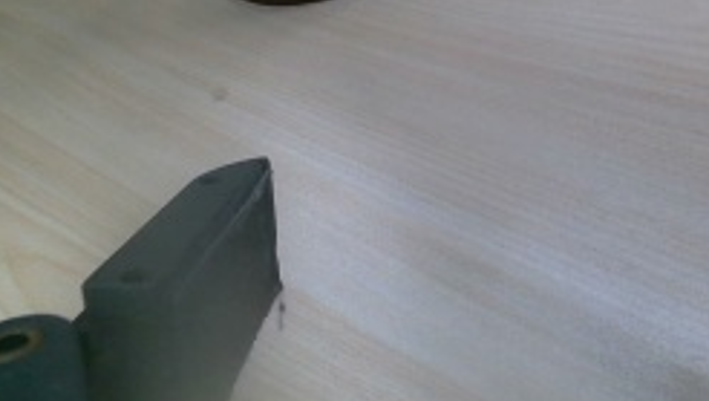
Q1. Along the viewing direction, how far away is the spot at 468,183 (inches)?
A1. 6.7 in

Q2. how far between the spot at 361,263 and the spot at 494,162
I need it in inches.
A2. 1.8 in

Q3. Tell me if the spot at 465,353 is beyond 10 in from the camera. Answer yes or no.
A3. no

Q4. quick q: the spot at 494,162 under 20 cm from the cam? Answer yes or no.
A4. yes

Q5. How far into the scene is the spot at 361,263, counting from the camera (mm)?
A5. 170 mm

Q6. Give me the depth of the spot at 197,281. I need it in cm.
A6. 7.5 cm

